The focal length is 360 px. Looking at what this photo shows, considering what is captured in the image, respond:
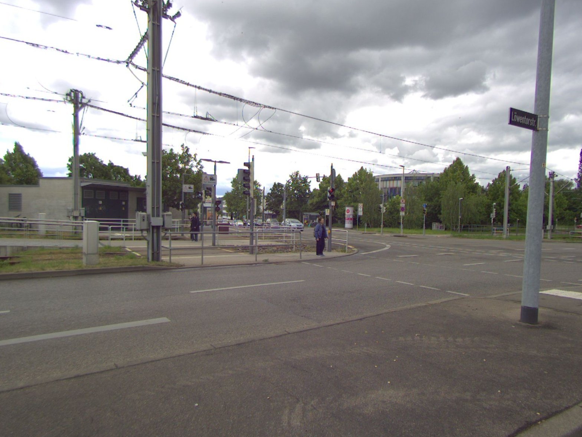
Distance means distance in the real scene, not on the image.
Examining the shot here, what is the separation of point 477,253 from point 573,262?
142 inches

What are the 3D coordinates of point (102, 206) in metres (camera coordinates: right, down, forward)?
(-15.02, -0.89, 28.13)

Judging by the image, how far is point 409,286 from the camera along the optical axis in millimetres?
8159

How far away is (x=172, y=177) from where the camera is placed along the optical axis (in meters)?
30.4

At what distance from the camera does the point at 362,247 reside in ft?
61.7

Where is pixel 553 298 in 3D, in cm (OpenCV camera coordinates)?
(496, 146, 722)

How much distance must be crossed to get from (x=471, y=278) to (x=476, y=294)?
2928 millimetres

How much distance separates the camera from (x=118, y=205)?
29.9 m

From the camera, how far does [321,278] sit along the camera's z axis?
29.4 ft

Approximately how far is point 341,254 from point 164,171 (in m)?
20.5

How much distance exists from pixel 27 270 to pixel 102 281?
2086 mm

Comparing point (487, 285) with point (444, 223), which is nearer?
point (487, 285)

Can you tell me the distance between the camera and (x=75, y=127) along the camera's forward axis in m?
21.3

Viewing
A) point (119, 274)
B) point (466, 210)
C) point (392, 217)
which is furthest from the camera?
point (392, 217)

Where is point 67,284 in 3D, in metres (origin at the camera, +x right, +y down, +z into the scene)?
(-4.62, 1.31, 7.30)

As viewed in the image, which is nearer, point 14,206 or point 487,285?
point 487,285

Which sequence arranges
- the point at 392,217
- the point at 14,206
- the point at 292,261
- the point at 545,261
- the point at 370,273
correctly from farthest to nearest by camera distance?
1. the point at 392,217
2. the point at 14,206
3. the point at 545,261
4. the point at 292,261
5. the point at 370,273

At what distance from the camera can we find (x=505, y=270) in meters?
11.2

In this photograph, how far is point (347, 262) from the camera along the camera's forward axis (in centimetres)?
1247

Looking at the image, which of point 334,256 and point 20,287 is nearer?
point 20,287

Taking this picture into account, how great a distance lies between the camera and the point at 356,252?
16212 mm

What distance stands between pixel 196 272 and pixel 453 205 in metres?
54.4

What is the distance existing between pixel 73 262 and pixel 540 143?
34.0 feet
